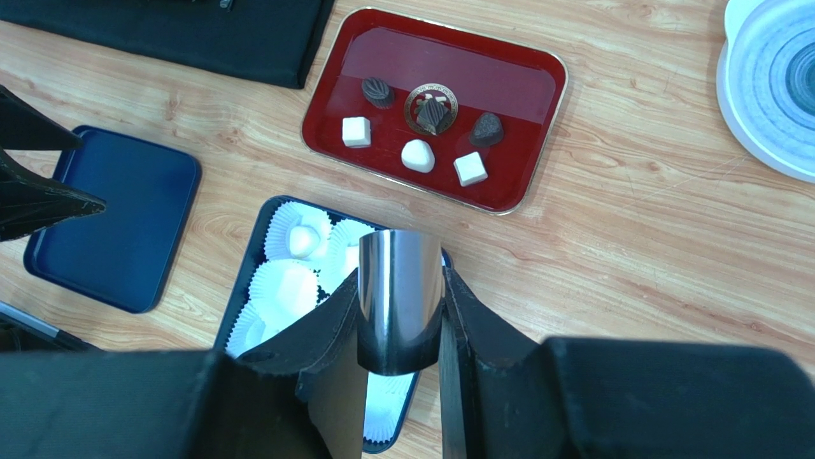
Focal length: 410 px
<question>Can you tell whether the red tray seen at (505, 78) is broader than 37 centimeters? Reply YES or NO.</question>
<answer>NO.</answer>
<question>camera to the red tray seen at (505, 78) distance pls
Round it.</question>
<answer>41 centimeters.</answer>
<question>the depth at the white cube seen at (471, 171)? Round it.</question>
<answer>39 centimeters.</answer>
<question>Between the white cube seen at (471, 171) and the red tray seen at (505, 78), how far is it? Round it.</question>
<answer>10 centimeters.</answer>
